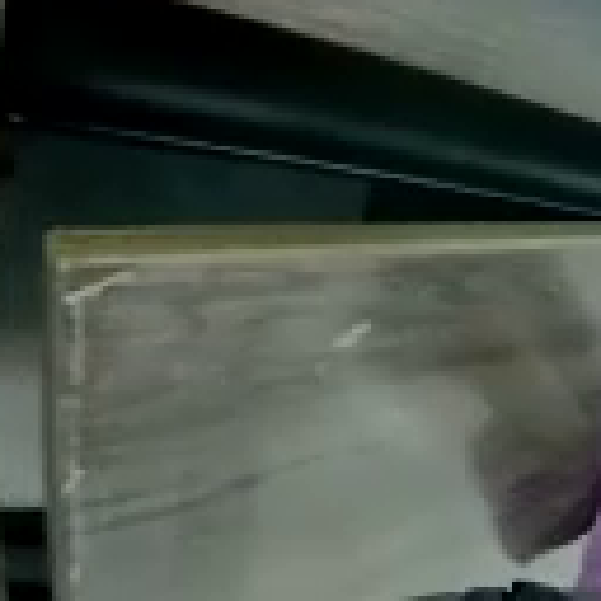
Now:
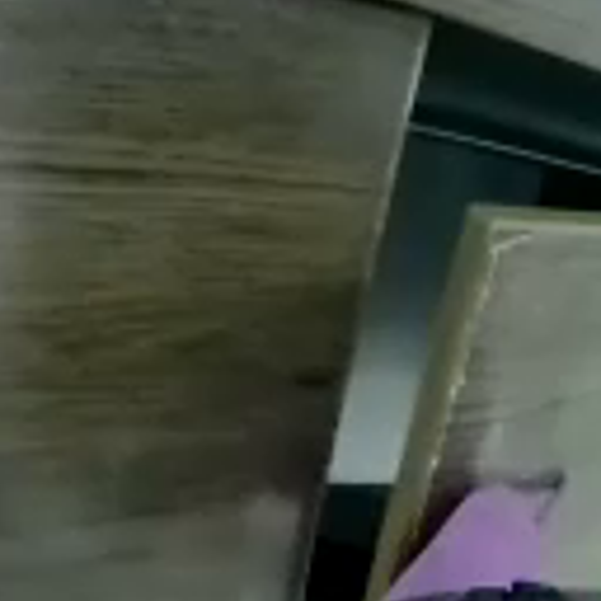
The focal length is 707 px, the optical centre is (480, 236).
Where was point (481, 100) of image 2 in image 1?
[132, 80]
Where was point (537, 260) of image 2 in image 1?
[181, 303]
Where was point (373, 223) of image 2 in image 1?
out of view
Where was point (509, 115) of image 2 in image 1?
[179, 97]
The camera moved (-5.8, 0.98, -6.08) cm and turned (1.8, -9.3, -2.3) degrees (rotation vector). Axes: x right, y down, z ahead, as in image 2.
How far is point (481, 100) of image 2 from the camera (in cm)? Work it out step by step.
In image 1: (132, 80)
Lens distortion: too large to triangulate
Estimated depth ~ 23.9 cm
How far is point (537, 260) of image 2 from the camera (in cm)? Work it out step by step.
In image 1: (181, 303)
Lens distortion: too large to triangulate
Estimated depth ~ 21.4 cm
